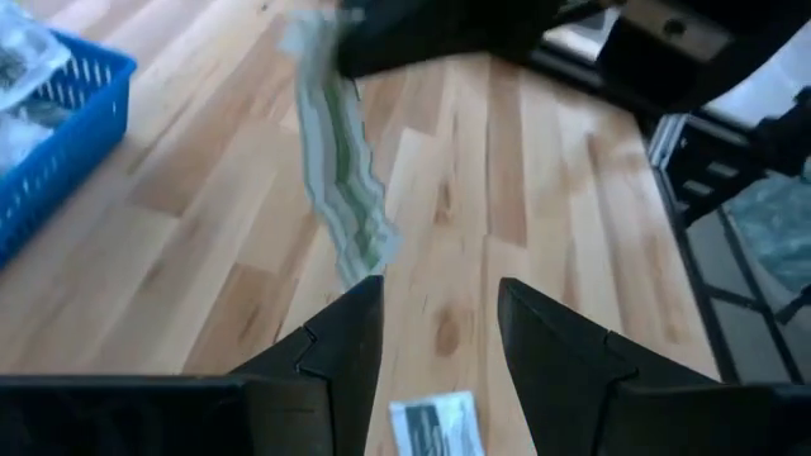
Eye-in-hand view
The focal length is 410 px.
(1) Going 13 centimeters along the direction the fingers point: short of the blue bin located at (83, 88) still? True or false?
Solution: True
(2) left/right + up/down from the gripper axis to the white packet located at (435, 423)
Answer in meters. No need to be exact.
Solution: Move the gripper 0.01 meters to the right and 0.14 meters down.
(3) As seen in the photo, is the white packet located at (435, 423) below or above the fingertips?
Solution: In the photo, the white packet located at (435, 423) is below the fingertips.
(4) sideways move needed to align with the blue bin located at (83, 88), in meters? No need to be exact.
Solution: From here, 0.23 meters to the left.
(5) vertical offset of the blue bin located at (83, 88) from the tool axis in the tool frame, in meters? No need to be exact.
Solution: For the arm to point straight at the blue bin located at (83, 88), its up/down shift in the end effector's frame is 0.05 meters up.
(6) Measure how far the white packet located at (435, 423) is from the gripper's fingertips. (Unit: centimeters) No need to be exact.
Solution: About 17 centimeters straight-line.
